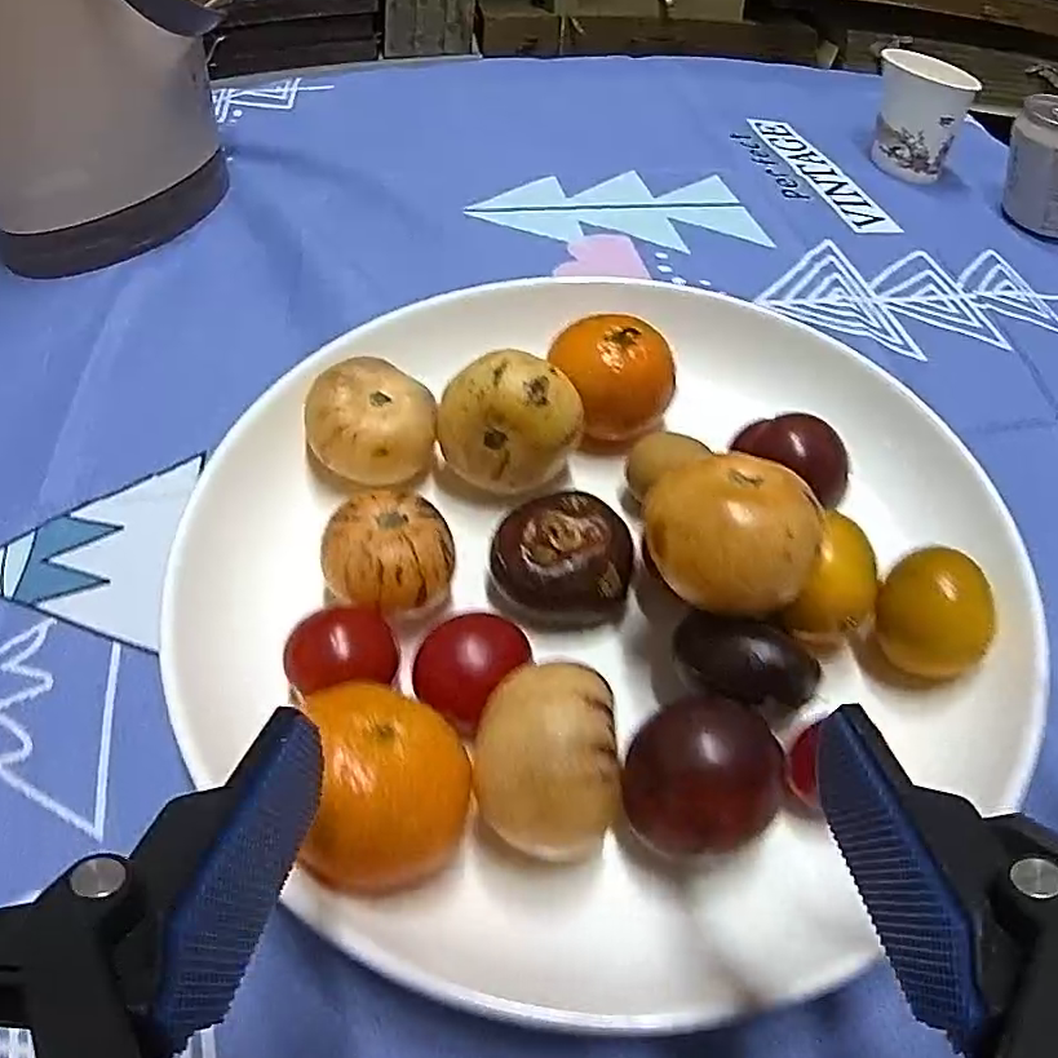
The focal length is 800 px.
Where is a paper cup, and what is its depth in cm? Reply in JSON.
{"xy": [930, 92], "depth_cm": 44.1}
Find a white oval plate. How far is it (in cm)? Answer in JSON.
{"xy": [615, 943], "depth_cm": 17.0}
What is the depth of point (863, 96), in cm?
61.5
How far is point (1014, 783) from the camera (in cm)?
17.2
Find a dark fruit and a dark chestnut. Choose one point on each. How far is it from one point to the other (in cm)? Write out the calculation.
Dark fruit: at (700, 780), depth ≈ 16.7 cm
Dark chestnut: at (730, 658), depth ≈ 19.1 cm
Difference across the image ≈ 2.6 cm
Depth difference = 19.1 − 16.7 = 2.4 cm
Distance = √(difference across the image² + depth difference²) = √(2.6² + 2.4²) = 3.5 cm
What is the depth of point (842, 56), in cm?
124.1
